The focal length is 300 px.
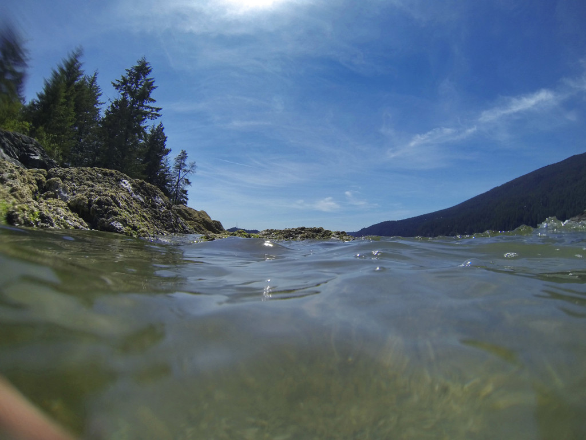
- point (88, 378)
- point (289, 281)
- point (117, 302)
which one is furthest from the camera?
point (289, 281)

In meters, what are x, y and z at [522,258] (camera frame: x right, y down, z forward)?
(3.28, 0.54, 4.33)

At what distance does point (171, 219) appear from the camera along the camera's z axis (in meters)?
9.13

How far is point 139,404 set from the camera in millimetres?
955

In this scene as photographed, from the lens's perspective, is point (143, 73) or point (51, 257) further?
point (143, 73)

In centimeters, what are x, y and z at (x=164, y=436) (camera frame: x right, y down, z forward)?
(-37, 62, 87)

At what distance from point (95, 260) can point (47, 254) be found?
447mm

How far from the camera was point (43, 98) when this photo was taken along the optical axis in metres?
21.9

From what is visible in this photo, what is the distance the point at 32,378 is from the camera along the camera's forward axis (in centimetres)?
95

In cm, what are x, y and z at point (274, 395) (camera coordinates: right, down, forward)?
(-7, 62, 107)

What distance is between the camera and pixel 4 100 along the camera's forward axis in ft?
7.76

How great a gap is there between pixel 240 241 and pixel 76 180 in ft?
12.9

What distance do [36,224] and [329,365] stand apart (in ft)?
15.1

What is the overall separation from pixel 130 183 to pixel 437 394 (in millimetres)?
9084

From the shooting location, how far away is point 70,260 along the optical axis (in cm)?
219

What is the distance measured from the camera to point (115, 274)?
7.20 feet

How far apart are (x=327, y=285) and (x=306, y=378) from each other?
1464 mm

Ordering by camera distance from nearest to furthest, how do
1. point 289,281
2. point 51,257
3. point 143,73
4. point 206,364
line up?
point 206,364 → point 51,257 → point 289,281 → point 143,73

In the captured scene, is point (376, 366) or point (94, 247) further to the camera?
point (94, 247)

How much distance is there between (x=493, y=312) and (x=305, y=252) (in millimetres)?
4130

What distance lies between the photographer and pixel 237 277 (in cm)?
295

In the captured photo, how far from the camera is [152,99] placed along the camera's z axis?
29.0 m

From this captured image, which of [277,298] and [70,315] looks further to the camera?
[277,298]
